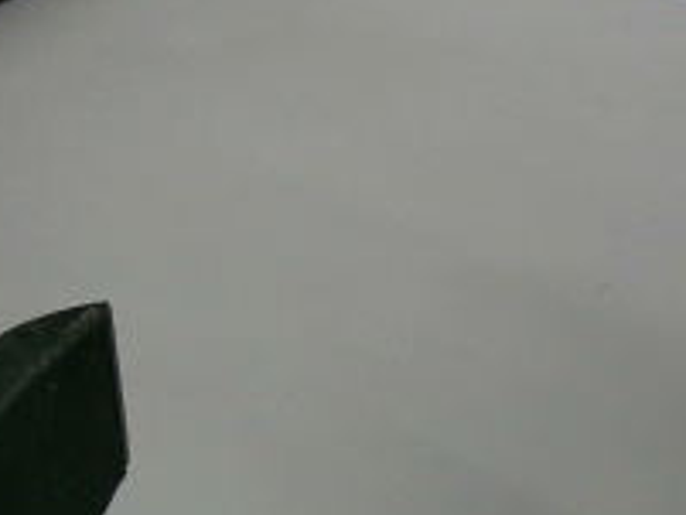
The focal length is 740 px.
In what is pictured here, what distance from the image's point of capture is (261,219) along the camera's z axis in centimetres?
29.1

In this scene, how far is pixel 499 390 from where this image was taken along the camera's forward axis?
8.63 inches

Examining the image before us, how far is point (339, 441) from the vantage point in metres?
0.215

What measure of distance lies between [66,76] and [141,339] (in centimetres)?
19.7

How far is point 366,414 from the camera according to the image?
0.723 ft

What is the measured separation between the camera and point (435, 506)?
0.643 ft

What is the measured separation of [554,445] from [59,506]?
0.510ft

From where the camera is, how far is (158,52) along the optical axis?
1.309 ft

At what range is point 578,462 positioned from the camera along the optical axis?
0.199 meters

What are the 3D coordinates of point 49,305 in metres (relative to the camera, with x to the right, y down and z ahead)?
(-0.105, 0.017, 0.274)

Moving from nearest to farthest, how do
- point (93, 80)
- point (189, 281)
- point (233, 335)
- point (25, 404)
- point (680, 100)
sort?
point (25, 404), point (233, 335), point (189, 281), point (680, 100), point (93, 80)

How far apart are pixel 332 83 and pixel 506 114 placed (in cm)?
8.6

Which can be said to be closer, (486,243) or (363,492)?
(363,492)

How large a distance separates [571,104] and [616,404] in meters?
0.156

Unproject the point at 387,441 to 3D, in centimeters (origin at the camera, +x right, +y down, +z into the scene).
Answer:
(1.3, 5.3, 21.2)

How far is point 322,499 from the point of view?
20.3 centimetres

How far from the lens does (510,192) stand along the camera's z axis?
283 mm

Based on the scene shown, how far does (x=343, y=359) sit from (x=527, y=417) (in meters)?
0.061

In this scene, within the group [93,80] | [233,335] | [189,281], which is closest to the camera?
[233,335]

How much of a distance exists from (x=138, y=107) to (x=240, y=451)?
205 mm

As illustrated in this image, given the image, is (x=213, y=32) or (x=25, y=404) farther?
(x=213, y=32)

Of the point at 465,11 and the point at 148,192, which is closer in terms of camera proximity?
the point at 148,192

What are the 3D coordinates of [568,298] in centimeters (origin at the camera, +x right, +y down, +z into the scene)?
(7.5, 1.4, 24.1)
